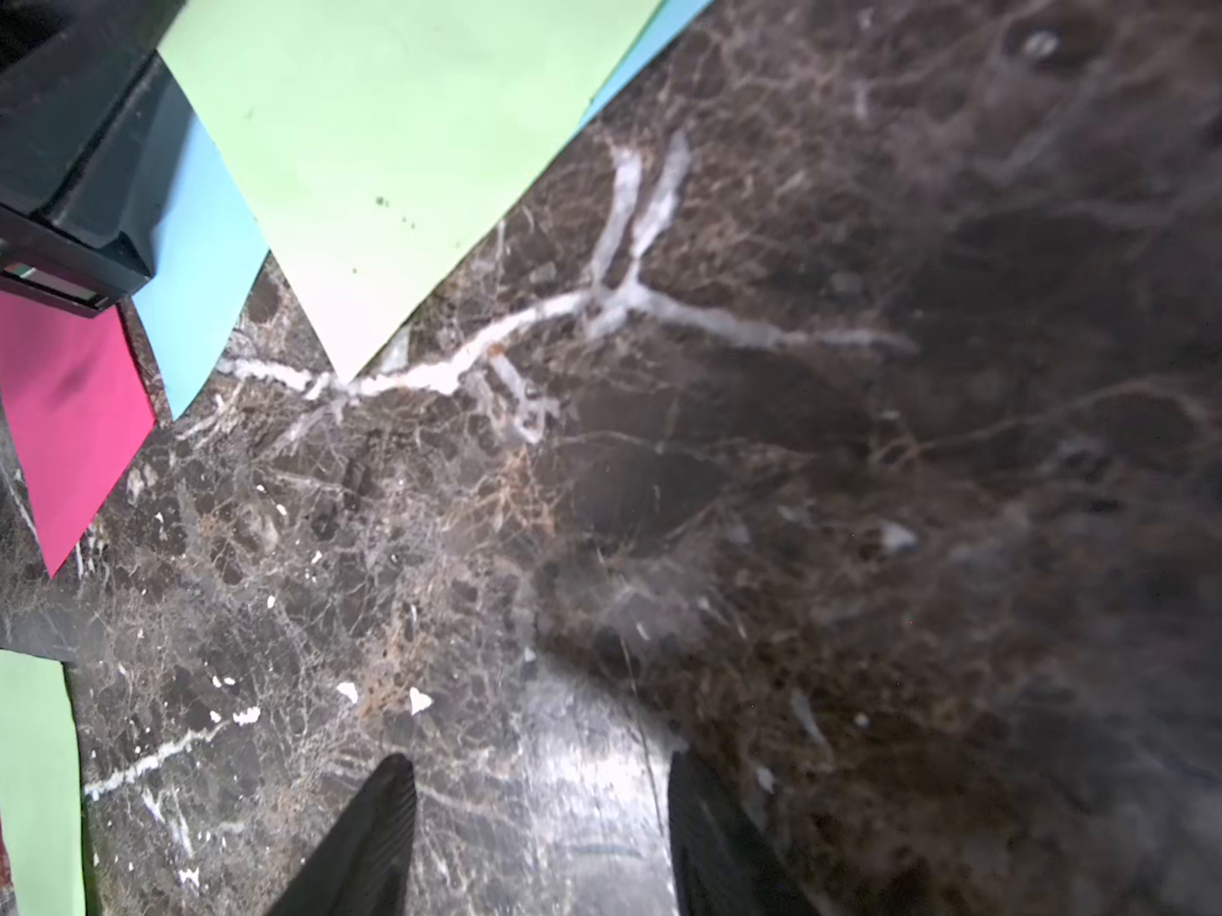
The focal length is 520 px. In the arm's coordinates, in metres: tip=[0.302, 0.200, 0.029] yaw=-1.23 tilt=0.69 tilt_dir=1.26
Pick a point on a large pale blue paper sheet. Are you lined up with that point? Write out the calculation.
Large pale blue paper sheet: at (207, 236)
Going straight down, the gripper lands at: (585, 727)
Error right in the picture ≈ -0.136 m
Error up in the picture ≈ 0.117 m
Picture right, in the arm's axes = (cos(yaw), sin(yaw)) = (cos(-1.23), sin(-1.23)) = (0.334, -0.942)
Picture up, in the arm's axes = (-sin(yaw), cos(yaw)) = (0.942, 0.334)
Move = error right × picture right + error up × picture up = -0.136 × (0.334, -0.942) + 0.117 × (0.942, 0.334) = (0.065, 0.167) m
Goal = tip + move = (0.302, 0.200) + (0.065, 0.167) = (0.367, 0.367) m
Distance to move = √(0.065² + 0.167²) = 0.179 m
Lined up (within 0.02 m)? 0.179 ≥ 0.02, so no
